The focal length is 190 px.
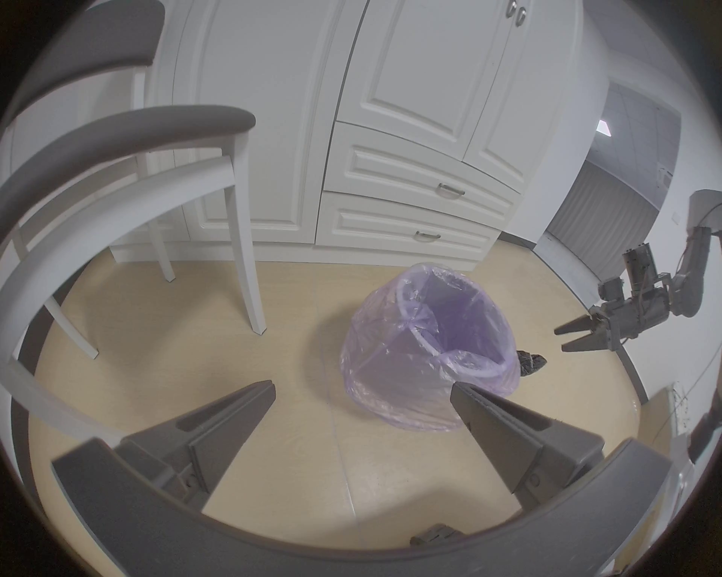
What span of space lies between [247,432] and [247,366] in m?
0.39

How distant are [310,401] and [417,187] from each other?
635 millimetres

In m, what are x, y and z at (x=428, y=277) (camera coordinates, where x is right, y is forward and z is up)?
(0.125, 0.348, 0.023)

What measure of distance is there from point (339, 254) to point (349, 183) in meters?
0.25

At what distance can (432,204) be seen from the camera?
593 millimetres

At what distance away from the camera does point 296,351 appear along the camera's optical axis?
436mm

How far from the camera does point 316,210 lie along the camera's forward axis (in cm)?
53.3

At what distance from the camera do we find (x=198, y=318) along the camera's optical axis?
1.353 feet

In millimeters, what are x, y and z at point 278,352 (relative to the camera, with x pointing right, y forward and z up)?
(-191, 421, -145)

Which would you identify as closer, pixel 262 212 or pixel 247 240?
pixel 247 240

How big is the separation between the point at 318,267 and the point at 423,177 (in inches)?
17.81

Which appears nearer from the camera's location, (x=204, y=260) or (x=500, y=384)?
(x=500, y=384)

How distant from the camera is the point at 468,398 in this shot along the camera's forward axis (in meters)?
0.07

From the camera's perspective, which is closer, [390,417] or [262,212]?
[390,417]

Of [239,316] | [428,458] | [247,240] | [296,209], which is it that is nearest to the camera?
[247,240]

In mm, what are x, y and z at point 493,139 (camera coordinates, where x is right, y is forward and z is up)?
(428, 452, 485)

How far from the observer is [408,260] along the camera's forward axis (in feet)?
2.54

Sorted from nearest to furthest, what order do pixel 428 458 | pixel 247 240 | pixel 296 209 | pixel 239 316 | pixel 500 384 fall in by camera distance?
1. pixel 500 384
2. pixel 247 240
3. pixel 428 458
4. pixel 239 316
5. pixel 296 209

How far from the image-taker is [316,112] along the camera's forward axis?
0.34 metres

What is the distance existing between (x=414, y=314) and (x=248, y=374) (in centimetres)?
36.2

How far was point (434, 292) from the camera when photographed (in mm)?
369

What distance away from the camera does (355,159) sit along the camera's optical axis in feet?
1.47

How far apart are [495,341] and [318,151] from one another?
1.870 feet
